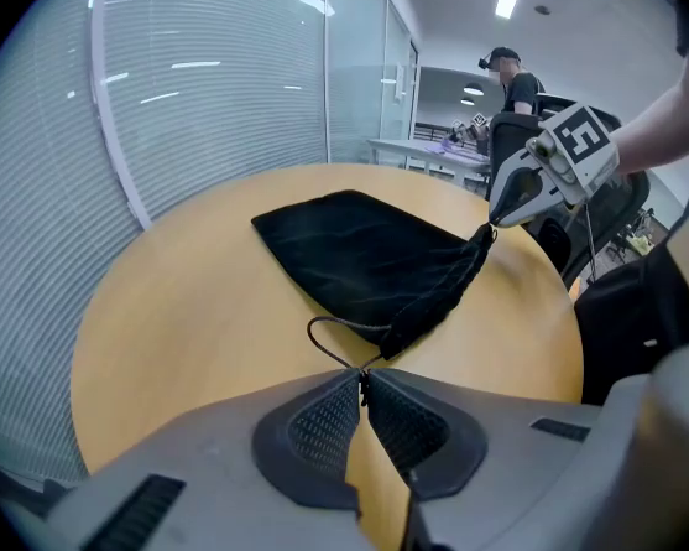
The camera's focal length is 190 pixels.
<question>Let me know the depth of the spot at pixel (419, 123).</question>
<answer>3.295 m</answer>
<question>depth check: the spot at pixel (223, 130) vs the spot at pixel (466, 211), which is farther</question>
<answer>the spot at pixel (223, 130)</answer>
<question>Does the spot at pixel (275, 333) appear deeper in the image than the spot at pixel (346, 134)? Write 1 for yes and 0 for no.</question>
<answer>0</answer>
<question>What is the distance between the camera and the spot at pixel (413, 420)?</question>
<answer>0.062 m</answer>
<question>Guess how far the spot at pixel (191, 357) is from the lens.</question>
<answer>0.144 m</answer>
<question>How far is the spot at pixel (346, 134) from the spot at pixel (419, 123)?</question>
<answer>3.486 m</answer>
